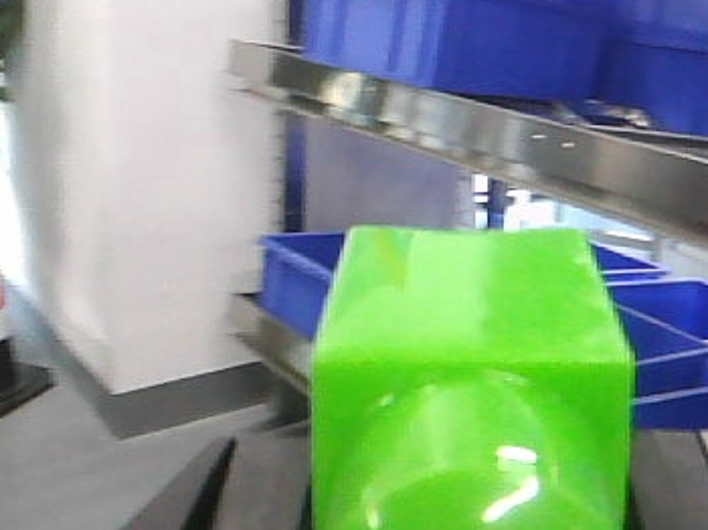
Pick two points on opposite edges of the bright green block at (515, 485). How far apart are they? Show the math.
Real span ≈ 2.9 cm
Opposite edges: (312, 485), (628, 485)
Span in pixels = 628 − 312 = 316 px
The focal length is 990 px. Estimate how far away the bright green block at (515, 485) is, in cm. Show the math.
Distance = focal length × real span / span in pixels = 990 × 2.9 / 316 = 9.1 cm
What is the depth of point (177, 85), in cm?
195.2
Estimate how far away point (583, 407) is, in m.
0.091
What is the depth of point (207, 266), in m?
2.089
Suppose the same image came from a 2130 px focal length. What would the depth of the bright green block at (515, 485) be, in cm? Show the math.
Distance = focal length × real span / span in pixels = 2130 × 2.9 / 316 = 19.5 cm
